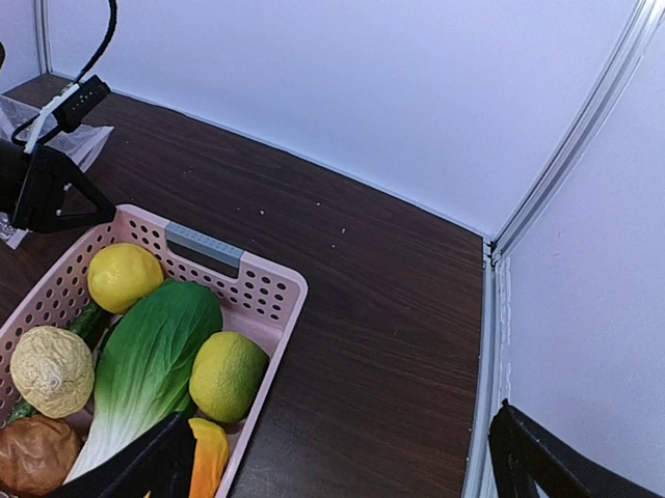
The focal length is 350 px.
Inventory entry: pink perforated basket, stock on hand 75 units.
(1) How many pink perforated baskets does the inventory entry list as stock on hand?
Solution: The entry lists 75 units on hand.
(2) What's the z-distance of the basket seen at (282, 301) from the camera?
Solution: That's 0.313 m.
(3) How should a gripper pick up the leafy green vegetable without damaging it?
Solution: Grip it gently around the thick pale stalk and avoid squeezing the leaves.
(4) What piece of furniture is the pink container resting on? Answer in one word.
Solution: Table
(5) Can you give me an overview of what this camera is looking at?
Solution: A pink container with small holes holds several fruit and vegetable items, including a leafy green one and some round yellow ones. A black gripper with a cable is at the left near a clear plastic bag. Plain pale walls with metal framing stand behind and to the right.
